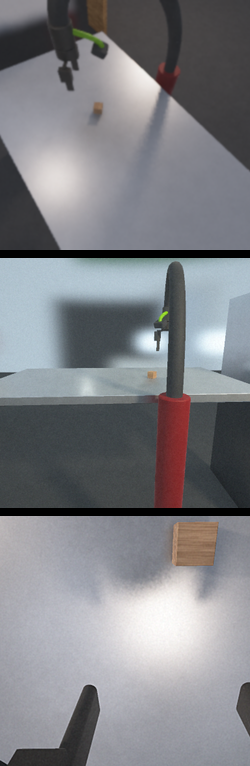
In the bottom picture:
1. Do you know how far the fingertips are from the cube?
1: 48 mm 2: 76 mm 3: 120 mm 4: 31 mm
3: 120 mm
